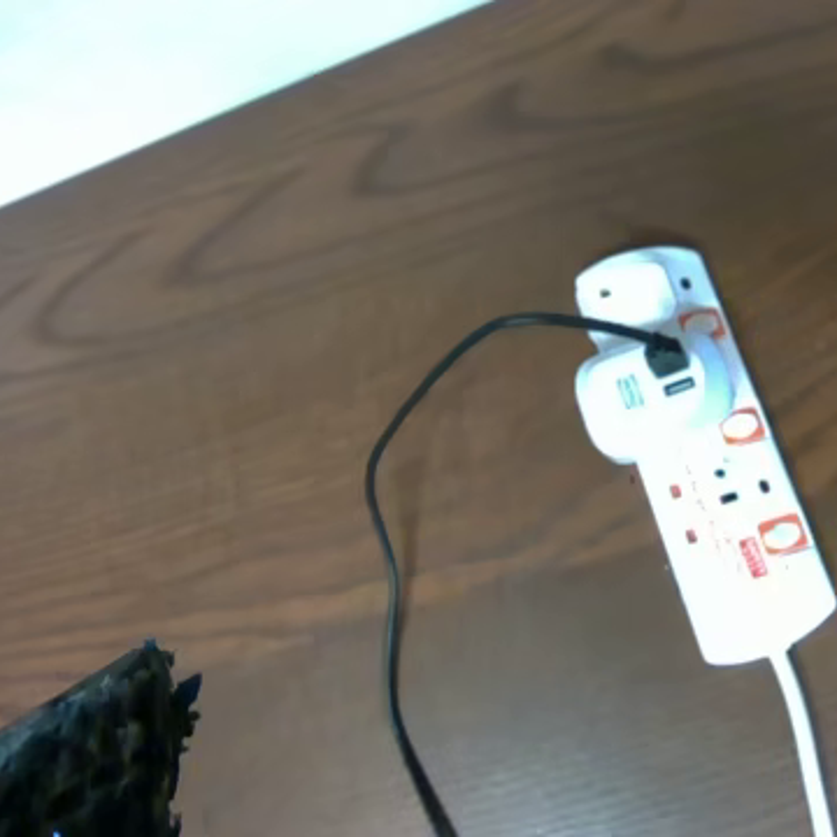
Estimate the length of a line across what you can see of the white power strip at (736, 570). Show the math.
Physical size ≈ 27.2 cm
Opposite edges: (610, 256), (825, 789)
Size in the image = √((825 − 610)² + (789 − 256)²) = 575 px
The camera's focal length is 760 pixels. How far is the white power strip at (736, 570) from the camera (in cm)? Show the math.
Distance = focal length × physical size / size in the image = 760 × 27.2 / 575 = 36.0 cm
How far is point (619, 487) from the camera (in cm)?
39.0
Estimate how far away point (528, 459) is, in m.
0.404
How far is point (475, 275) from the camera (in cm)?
43.4
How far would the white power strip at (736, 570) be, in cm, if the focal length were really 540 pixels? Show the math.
Distance = focal length × physical size / size in the image = 540 × 27.2 / 575 = 25.5 cm
